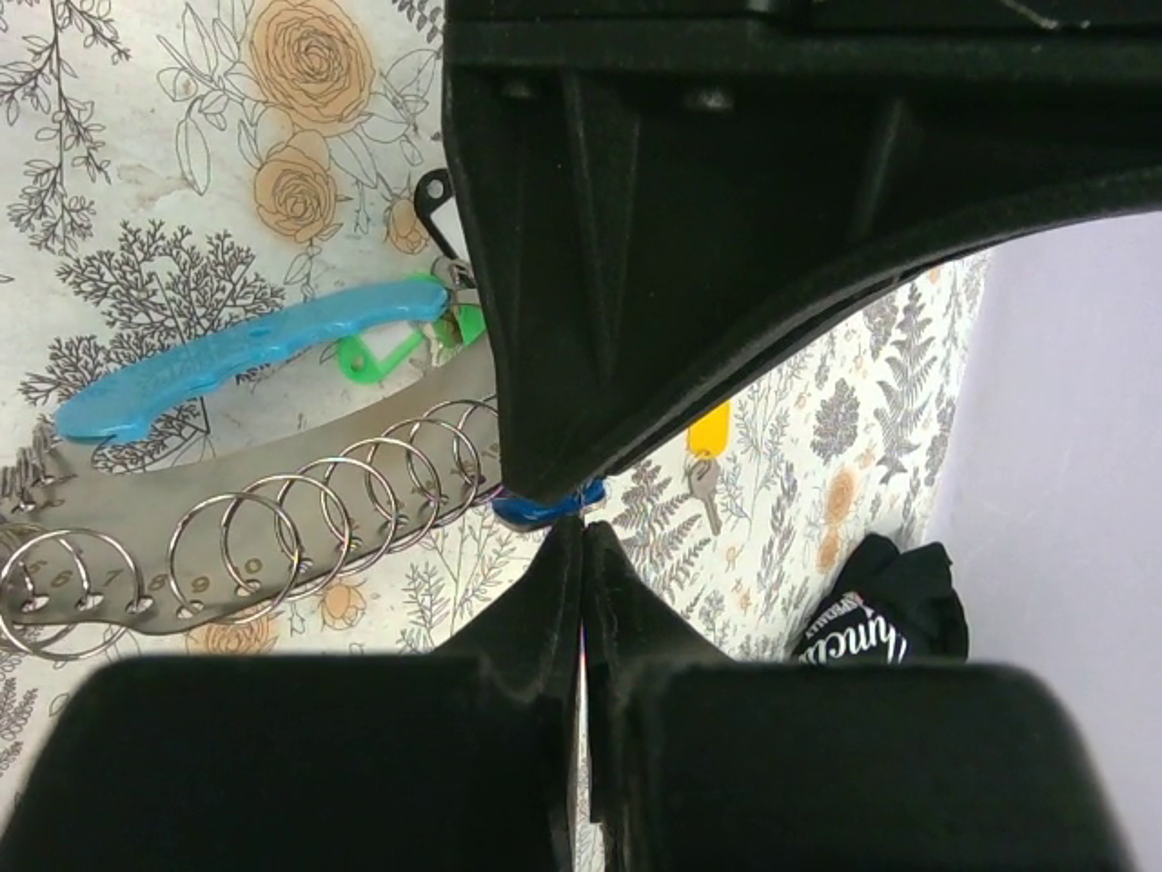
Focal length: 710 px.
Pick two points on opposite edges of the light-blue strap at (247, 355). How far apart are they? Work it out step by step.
Real size ≈ 12.0 cm
Opposite edges: (60, 432), (432, 281)
Apparent size = √((432 − 60)² + (432 − 281)²) = 401 px
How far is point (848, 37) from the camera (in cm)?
6.8
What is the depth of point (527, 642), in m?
0.081
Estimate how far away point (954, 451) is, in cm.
64.2
